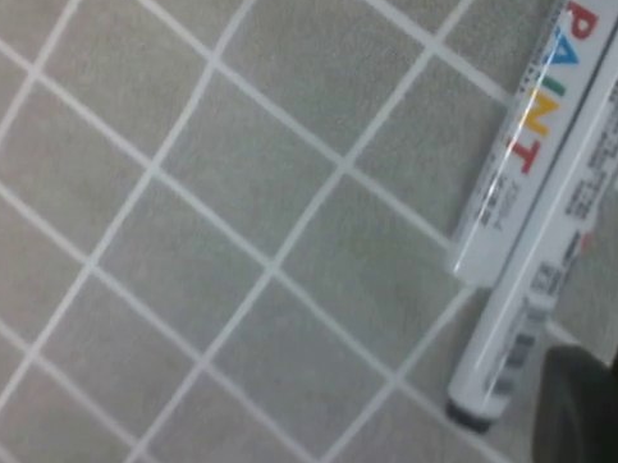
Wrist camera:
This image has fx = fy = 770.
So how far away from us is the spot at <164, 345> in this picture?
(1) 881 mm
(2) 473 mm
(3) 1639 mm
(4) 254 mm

4

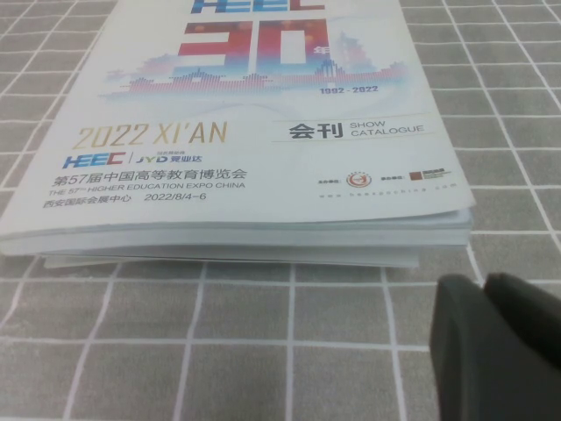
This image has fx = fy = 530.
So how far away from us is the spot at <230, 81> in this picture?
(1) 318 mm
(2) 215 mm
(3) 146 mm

1

